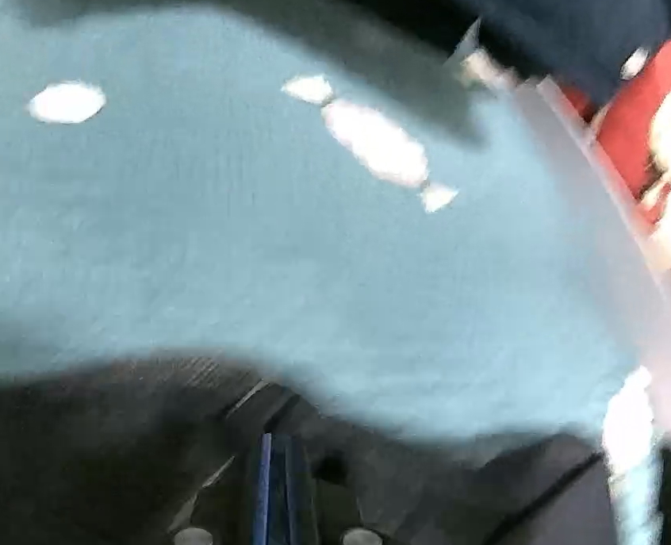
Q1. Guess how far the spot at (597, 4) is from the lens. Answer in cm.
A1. 30

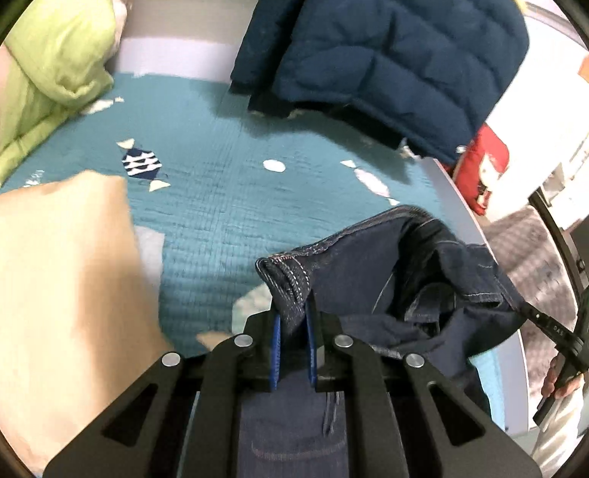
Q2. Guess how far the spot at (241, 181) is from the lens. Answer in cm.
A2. 40

